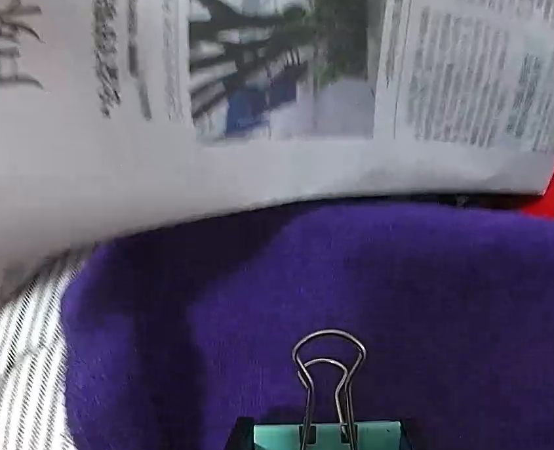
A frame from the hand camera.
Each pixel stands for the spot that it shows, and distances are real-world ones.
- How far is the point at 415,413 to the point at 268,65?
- About 12.6 centimeters
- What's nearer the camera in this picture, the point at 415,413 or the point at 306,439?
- The point at 306,439
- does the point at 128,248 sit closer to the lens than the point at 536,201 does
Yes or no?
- Yes
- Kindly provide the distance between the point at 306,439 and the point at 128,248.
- About 9.1 centimeters
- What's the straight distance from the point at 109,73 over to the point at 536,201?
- About 18.4 centimeters
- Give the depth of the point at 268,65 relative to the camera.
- About 11.9 centimeters
